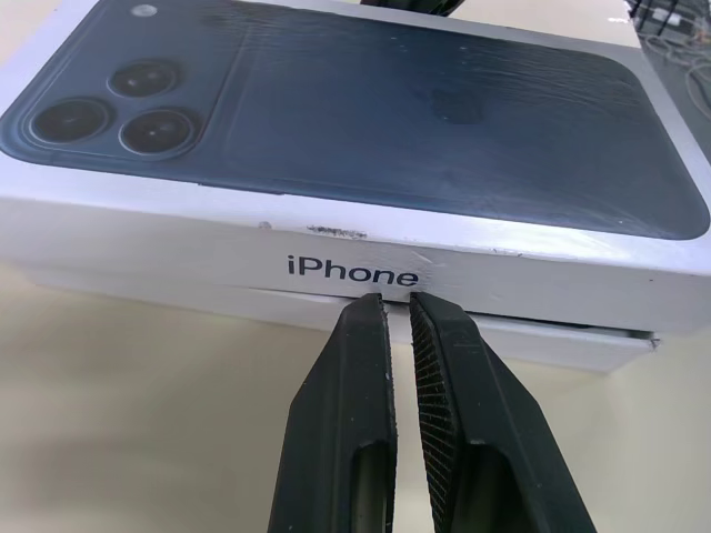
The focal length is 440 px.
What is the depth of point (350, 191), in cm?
9.3
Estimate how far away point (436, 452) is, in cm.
6.9
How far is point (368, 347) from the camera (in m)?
0.073
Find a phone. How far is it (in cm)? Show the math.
Position in the image: (216, 93)
Edge pixels: (40, 72), (672, 145)
Apparent size = sqrt((672 - 40)^2 + (145 - 72)^2) = 636 px
True size ≈ 16.1 cm
Distance = focal length * true size / apparent size = 440 * 16.1 / 636 = 11.1 cm
